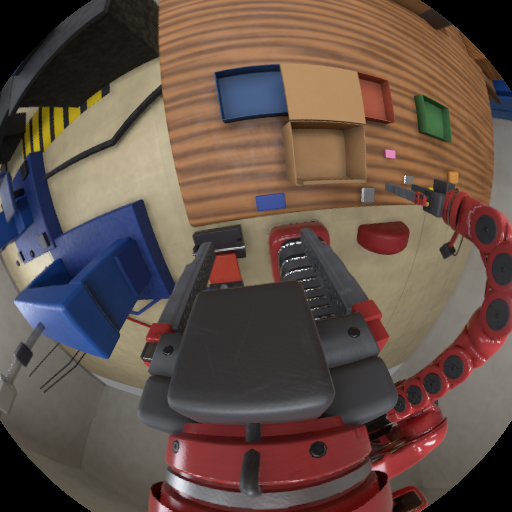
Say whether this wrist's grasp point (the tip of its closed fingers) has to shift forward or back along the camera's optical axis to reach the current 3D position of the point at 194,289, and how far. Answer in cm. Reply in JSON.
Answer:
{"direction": "back", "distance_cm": 5.8}

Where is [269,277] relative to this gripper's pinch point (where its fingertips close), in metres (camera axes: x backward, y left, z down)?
(-1.466, -0.120, 0.205)

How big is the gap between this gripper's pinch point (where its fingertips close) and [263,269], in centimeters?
142.8

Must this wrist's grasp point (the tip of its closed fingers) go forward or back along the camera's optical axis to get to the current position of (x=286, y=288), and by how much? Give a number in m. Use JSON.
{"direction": "back", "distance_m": 0.121}

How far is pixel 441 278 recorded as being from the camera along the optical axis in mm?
1795

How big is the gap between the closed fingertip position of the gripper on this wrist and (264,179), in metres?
0.407

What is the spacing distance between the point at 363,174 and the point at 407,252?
180.2 centimetres

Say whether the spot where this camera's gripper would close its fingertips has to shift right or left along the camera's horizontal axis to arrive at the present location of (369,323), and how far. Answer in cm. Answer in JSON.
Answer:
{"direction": "right", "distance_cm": 4.8}

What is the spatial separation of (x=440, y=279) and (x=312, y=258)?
3309 millimetres

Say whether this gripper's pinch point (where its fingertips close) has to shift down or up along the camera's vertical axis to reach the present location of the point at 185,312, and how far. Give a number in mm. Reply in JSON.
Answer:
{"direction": "down", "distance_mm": 43}

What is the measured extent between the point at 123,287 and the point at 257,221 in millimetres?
1106

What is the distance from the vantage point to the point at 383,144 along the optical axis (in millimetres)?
436

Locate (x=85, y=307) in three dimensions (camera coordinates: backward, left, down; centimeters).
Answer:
(-64.3, 90.1, 27.2)

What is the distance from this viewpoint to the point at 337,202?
54.8 cm

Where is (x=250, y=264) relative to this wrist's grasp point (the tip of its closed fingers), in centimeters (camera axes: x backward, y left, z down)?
(-139.2, 4.8, 8.5)

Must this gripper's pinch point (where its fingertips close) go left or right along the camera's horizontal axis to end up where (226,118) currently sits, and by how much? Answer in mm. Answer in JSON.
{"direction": "left", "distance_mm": 84}

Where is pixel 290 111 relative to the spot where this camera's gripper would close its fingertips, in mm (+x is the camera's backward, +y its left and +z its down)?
(-144, -75, -307)

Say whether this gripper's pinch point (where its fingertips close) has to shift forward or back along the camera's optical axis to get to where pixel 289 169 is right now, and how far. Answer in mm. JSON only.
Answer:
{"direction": "forward", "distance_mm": 281}

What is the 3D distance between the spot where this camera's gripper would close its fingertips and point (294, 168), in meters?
0.308

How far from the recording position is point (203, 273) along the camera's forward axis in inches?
5.18
